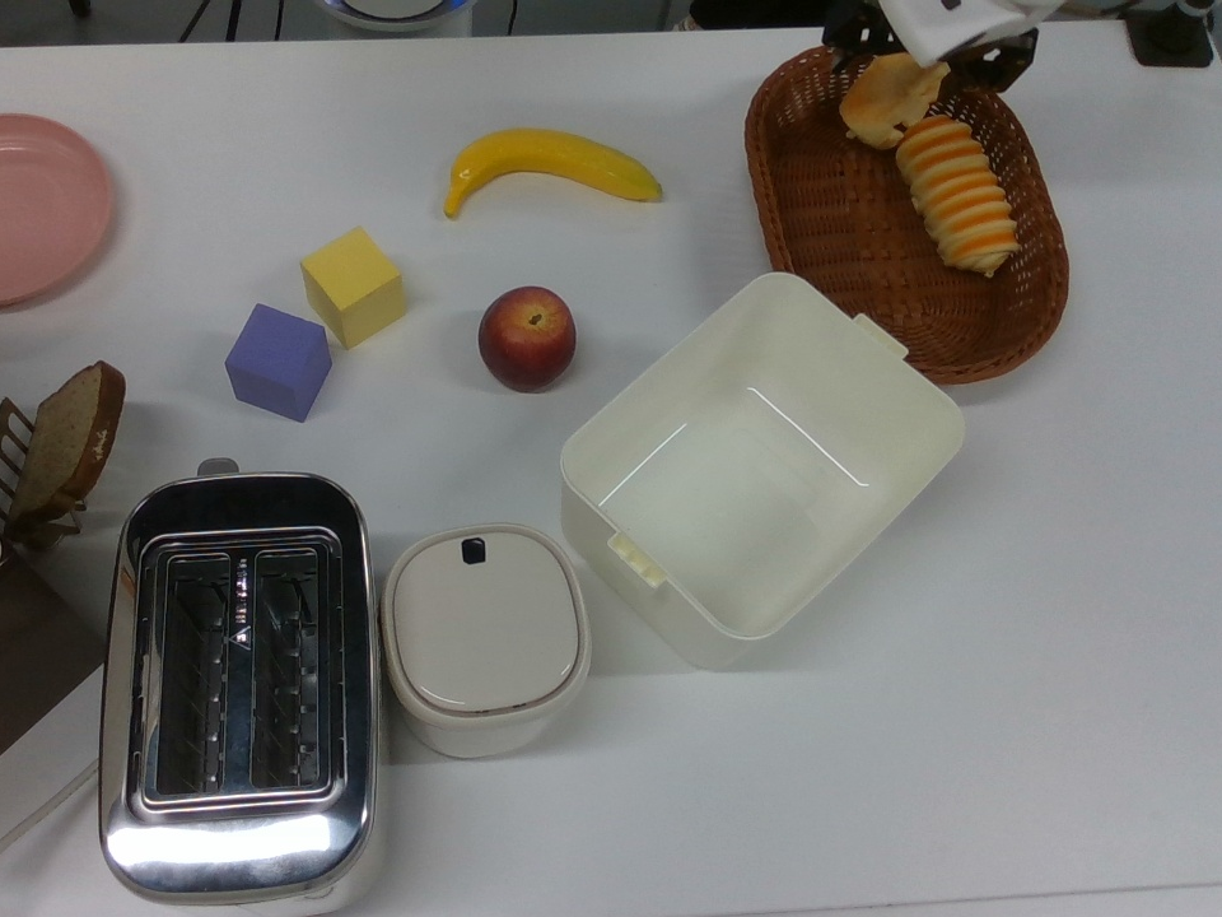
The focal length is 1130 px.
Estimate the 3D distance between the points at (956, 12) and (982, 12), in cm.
1.6
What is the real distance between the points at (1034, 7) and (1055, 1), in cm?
1.3
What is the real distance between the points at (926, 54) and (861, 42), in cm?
14.9
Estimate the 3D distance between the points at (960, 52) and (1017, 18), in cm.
7.5
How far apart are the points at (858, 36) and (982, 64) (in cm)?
10.1
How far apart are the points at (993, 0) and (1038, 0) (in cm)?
2.6
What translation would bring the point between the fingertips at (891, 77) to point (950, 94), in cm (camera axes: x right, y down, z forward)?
4.1, 2.1, -1.8
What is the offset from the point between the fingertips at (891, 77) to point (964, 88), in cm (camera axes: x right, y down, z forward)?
4.7, 2.0, -3.2
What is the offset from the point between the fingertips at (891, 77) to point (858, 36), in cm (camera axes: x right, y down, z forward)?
-4.4, -1.5, -5.0
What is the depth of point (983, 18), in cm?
73.6
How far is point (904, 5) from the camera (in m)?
0.74
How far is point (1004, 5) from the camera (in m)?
0.73
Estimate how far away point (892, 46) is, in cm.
86.5
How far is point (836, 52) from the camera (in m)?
0.92
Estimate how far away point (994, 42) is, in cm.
79.8
